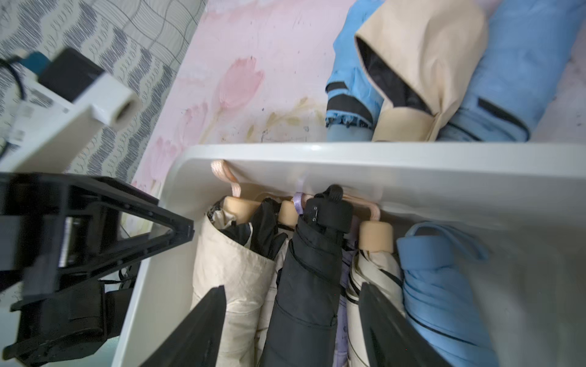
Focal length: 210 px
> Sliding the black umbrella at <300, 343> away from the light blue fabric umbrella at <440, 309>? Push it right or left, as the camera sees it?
Left.
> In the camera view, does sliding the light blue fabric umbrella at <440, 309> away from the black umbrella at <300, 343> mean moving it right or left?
Right.
